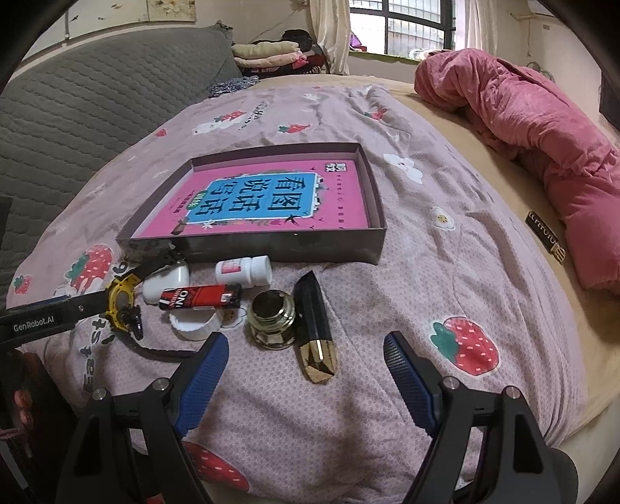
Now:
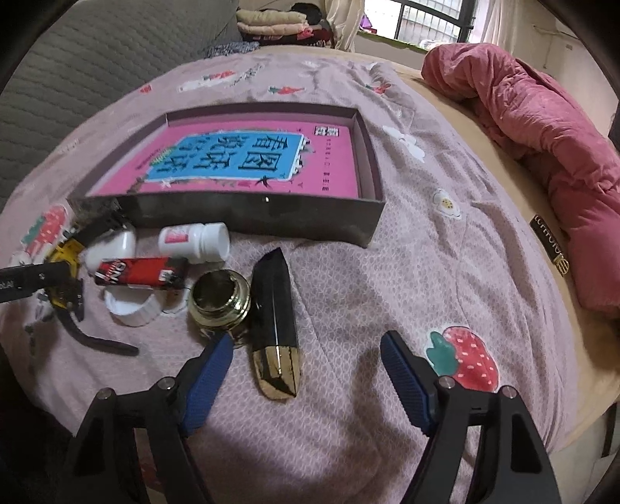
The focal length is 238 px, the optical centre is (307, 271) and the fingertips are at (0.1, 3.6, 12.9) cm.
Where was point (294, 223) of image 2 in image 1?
[320, 251]
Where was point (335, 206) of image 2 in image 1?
[350, 235]
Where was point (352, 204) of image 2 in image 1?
[363, 233]
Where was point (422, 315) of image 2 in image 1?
[425, 310]
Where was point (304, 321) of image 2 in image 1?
[335, 323]
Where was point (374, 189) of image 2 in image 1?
[379, 219]
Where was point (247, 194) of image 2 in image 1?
[280, 232]
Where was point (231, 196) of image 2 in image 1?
[268, 235]
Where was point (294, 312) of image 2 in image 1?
[327, 317]
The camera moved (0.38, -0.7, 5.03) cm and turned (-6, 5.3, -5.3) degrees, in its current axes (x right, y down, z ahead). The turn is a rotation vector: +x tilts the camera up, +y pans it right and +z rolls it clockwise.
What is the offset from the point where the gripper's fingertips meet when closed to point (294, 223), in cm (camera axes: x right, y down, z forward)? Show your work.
Same point in image 1: (320, 251)
Lens distortion: small
Corrected for the turn = (320, 251) rotated by (6, -5.3, 5.3) degrees = (301, 226)
Shift in x = 301 - 294 = 7 px, too small to triangulate
Depth ~ 15.5 cm
Right of the camera = (x - centre x) * depth / focal length = (294 - 307) * 15.5 / 238 = -0.8 cm
Down from the camera = (y - centre y) * depth / focal length = (223 - 271) * 15.5 / 238 = -3.1 cm
Offset = (right, down, depth) - fingertips = (-0.8, -3.1, 15.5) - (0.1, 3.6, 12.9) = (-0.9, -6.7, 2.6) cm
If I closed now, would that point be between the fingertips? no
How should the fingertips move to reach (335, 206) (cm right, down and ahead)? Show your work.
Same point in image 1: (350, 235)
Lens distortion: small
Corrected for the turn = (350, 235) rotated by (6, -5.3, 5.3) degrees = (333, 213)
Shift in y = 213 - 206 = 7 px, too small to triangulate
Depth ~ 14.1 cm
Right of the camera ~ 1.7 cm
Down from the camera ~ -4.0 cm
Offset = (right, down, depth) - fingertips = (1.7, -4.0, 14.1) - (0.1, 3.6, 12.9) = (1.6, -7.6, 1.2) cm
If I closed now, would that point be between the fingertips? no
